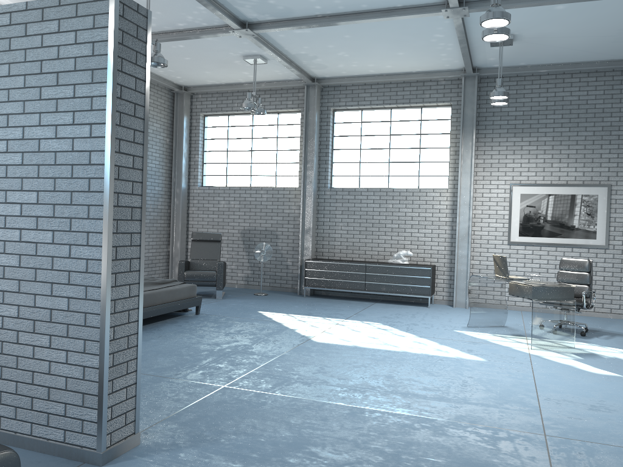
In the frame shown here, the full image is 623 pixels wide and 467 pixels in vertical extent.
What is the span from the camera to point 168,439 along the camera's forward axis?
10.5ft

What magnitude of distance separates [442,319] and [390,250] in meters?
2.14

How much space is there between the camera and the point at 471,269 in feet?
30.2

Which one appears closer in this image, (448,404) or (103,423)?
(103,423)

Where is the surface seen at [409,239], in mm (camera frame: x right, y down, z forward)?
(1744, 113, 9576)

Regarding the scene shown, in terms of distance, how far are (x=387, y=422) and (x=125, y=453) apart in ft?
5.47

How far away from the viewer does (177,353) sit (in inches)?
208

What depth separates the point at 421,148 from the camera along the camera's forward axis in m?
9.67

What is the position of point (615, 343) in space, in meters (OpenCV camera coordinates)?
(3.69, 1.33, 6.55)

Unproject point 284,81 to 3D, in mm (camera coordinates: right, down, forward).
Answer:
(-509, -2855, 10149)

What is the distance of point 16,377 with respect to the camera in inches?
120

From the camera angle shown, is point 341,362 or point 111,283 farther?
point 341,362

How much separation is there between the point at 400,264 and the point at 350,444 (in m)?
6.09

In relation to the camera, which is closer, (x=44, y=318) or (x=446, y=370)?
(x=44, y=318)

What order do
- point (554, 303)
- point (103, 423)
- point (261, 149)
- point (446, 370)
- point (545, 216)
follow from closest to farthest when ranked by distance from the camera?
point (103, 423)
point (446, 370)
point (554, 303)
point (545, 216)
point (261, 149)

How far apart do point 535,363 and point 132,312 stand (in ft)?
13.4

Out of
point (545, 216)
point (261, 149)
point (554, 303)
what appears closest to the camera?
point (554, 303)

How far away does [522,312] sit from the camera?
875 centimetres

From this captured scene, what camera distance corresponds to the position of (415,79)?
9.35 metres

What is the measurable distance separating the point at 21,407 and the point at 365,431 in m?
2.04

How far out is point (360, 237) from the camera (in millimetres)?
9881

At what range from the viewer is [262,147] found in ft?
35.3

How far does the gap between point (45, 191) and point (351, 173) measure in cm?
756
